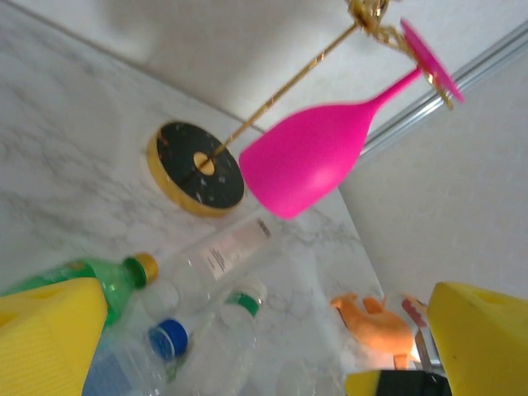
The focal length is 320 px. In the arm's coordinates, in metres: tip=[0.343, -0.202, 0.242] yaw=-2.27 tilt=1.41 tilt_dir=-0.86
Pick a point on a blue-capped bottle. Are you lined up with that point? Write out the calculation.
Blue-capped bottle: pixel (130, 366)
Spot straight below the gripper: below the picture
Gap right in the picture ≈ 0.037 m
Gap up in the picture ≈ 0.032 m
Picture right, in the arm's axes = (cos(yaw), sin(yaw)) = (cos(-2.27), sin(-2.27)) = (-0.644, -0.765)
Picture up, in the arm's axes = (-sin(yaw), cos(yaw)) = (0.765, -0.644)
Move = gap right × picture right + gap up × picture up = 0.037 × (-0.644, -0.765) + 0.032 × (0.765, -0.644) = (0.001, -0.049) m
Target = tip + move = (0.343, -0.202) + (0.001, -0.049) = (0.344, -0.251) m
Length of the move = √(0.001² + (-0.049)²) = 0.049 m
Lined up (within 0.02 m)? 0.049 ≥ 0.02, so no
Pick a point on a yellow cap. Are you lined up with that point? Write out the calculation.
Yellow cap: pixel (145, 259)
Spot straight below the gripper: below the picture
Gap right in the picture ≈ 0.024 m
Gap up in the picture ≈ 0.121 m
Picture right, in the arm's axes = (cos(yaw), sin(yaw)) = (cos(-2.27), sin(-2.27)) = (-0.644, -0.765)
Picture up, in the arm's axes = (-sin(yaw), cos(yaw)) = (0.765, -0.644)
Move = gap right × picture right + gap up × picture up = 0.024 × (-0.644, -0.765) + 0.121 × (0.765, -0.644) = (0.077, -0.096) m
Target = tip + move = (0.343, -0.202) + (0.077, -0.096) = (0.420, -0.298) m
Length of the move = √(0.077² + (-0.096)²) = 0.123 m
Lined up (within 0.02 m)? 0.123 ≥ 0.02, so no
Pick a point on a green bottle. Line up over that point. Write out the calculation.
Green bottle: pixel (129, 276)
Spot straight below the gripper: below the picture
Gap right in the picture ≈ 0.017 m
Gap up in the picture ≈ 0.102 m
Picture right, in the arm's axes = (cos(yaw), sin(yaw)) = (cos(-2.27), sin(-2.27)) = (-0.644, -0.765)
Picture up, in the arm's axes = (-sin(yaw), cos(yaw)) = (0.765, -0.644)
Move = gap right × picture right + gap up × picture up = 0.017 × (-0.644, -0.765) + 0.102 × (0.765, -0.644) = (0.067, -0.079) m
Target = tip + move = (0.343, -0.202) + (0.067, -0.079) = (0.410, -0.281) m
Length of the move = √(0.067² + (-0.079)²) = 0.104 m
Already lined up (within 0.02 m)? 0.104 ≥ 0.02, so no
